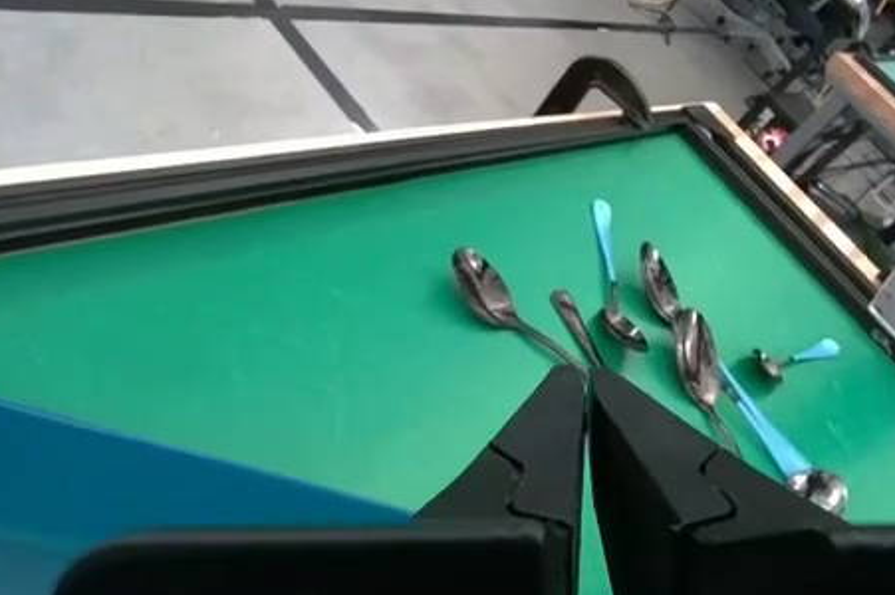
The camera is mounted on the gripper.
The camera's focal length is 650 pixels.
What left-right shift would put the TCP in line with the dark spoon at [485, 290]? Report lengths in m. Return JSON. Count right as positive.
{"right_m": -0.034}
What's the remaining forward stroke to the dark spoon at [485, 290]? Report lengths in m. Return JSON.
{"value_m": 0.251}
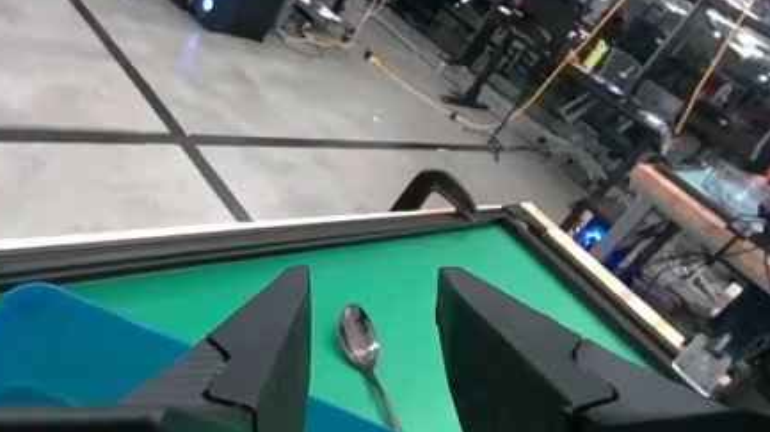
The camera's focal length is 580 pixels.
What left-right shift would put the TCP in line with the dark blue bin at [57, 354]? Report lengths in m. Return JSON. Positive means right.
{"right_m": -0.148}
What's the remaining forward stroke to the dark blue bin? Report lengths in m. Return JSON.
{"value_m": 0.154}
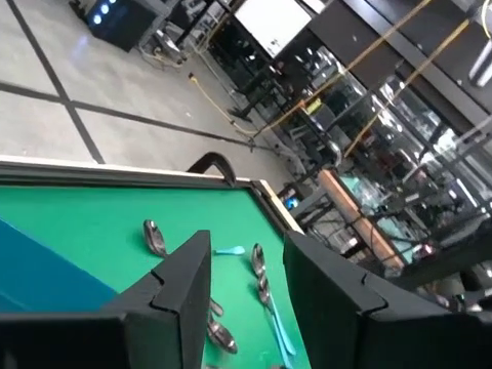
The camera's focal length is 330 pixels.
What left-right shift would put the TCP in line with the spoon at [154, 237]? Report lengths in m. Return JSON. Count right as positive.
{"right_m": -0.097}
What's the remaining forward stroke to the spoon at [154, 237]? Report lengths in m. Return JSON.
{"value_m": 0.303}
